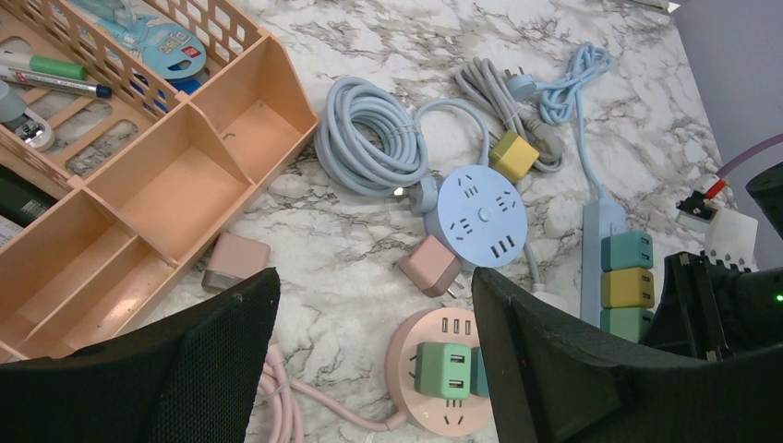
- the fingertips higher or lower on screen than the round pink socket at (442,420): Higher
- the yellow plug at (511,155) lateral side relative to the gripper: Right
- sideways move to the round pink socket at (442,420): Right 4.7 centimetres
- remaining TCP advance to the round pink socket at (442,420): 0.7 centimetres
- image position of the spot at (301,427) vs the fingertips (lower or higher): Lower
